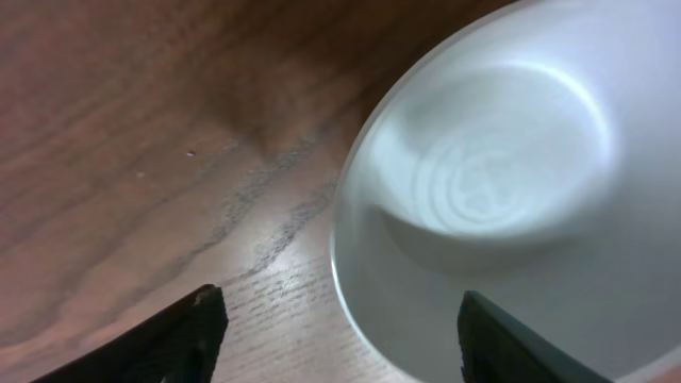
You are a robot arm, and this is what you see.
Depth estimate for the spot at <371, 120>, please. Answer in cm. roughly 12.4 cm
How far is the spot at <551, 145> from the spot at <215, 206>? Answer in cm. roughly 13.2 cm
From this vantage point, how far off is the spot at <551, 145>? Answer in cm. roughly 12.8 cm
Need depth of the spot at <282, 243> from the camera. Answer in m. roughly 0.147 m
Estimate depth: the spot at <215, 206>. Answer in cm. roughly 14.1 cm
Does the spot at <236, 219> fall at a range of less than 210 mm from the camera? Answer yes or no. yes
